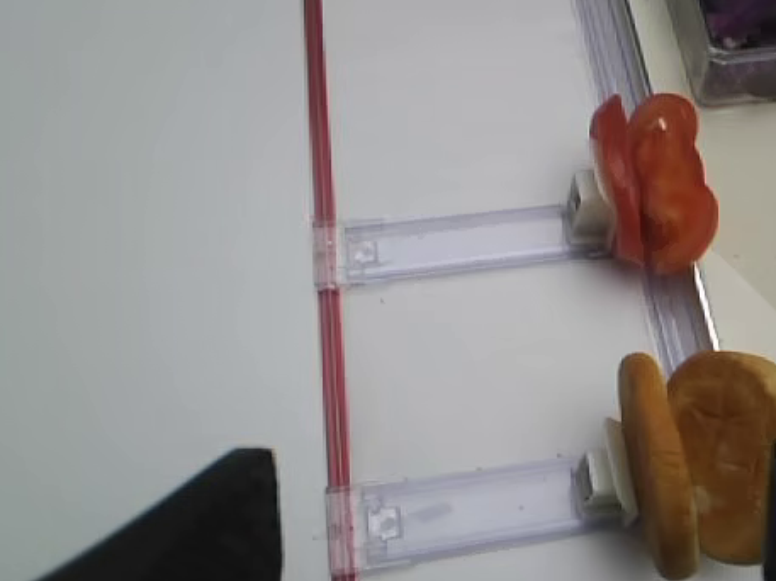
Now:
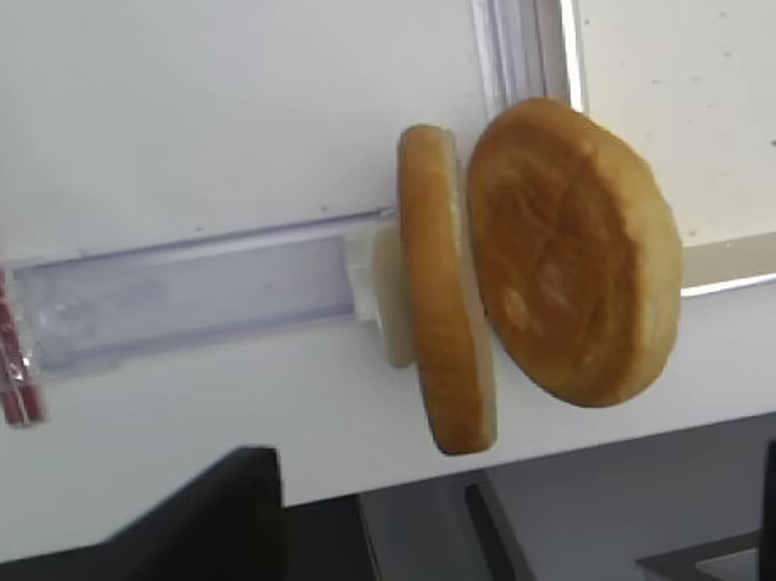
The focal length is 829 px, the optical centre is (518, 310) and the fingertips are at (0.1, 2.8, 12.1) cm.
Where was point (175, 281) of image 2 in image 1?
[459, 501]
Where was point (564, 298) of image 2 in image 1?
[734, 464]
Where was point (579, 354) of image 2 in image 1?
[752, 502]
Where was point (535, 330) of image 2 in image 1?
[716, 506]
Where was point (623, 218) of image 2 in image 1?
[764, 384]
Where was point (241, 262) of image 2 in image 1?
[504, 488]
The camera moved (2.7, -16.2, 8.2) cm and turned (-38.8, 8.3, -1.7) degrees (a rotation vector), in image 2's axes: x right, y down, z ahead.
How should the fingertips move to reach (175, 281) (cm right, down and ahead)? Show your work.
Same point in image 1: (459, 501)
Lens distortion: small
With the camera's turn undone = (459, 501) rotated by (38.8, -8.3, 1.7) degrees = (324, -99)
Parallax in y = -99 − 281 = -380 px
Pixels from centre = -99 − 310 = -409 px
Depth = (focal length × move down − pixels from centre × move ahead) ÷ parallax = (829 × (-16.2) − (-409) × 8.2) ÷ (-380) = (-13429.8 − (-3353.8)) ÷ (-380) = -10076 ÷ (-380) = 26.5 cm
Right of the camera = (x − centre x) × depth ÷ focal length = (175 − 518) × 26.5 ÷ 829 = -11.0 cm
Down from the camera = (y − centre y) × depth ÷ focal length = (281 − 310) × 26.5 ÷ 829 = -0.9 cm
From the fingertips = (right, down, depth) − fingertips = (-11.0, -0.9, 26.5) − (0.1, 2.8, 12.1) = (-11.1, -3.7, 14.4) cm
Between the fingers? no
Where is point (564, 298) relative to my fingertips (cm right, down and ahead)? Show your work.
Same point in image 1: (734, 464)
Lens distortion: small
With the camera's turn undone = (734, 464) rotated by (38.8, -8.3, 1.7) degrees = (626, -127)
Parallax in y = -127 − 298 = -425 px
Pixels from centre = -127 − 310 = -437 px
Depth = (focal length × move down − pixels from centre × move ahead) ÷ parallax = (829 × (-16.2) − (-437) × 8.2) ÷ (-425) = (-13429.8 − (-3583.4)) ÷ (-425) = -9846.4 ÷ (-425) = 23.2 cm
Right of the camera = (x − centre x) × depth ÷ focal length = (564 − 518) × 23.2 ÷ 829 = 1.3 cm
Down from the camera = (y − centre y) × depth ÷ focal length = (298 − 310) × 23.2 ÷ 829 = -0.3 cm
From the fingertips = (right, down, depth) − fingertips = (1.3, -0.3, 23.2) − (0.1, 2.8, 12.1) = (1.2, -3.1, 11.1) cm
Between the fingers? no
